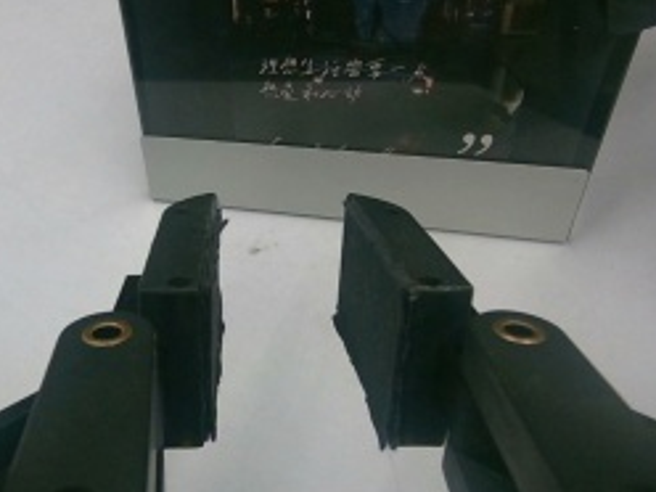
| the plaque located at [374, 72] depth from viewpoint | 18.8 centimeters |
| depth to the point at [395, 461] | 16.6 centimeters |
| measured depth of the point at [93, 133] | 26.6 centimeters |
| farther from viewpoint the point at [231, 59] vs the point at [326, 197] | The point at [326, 197] |
| the point at [612, 46] camera range | 17.4 centimeters |
| the point at [220, 141] distance to camera | 21.1 centimeters |
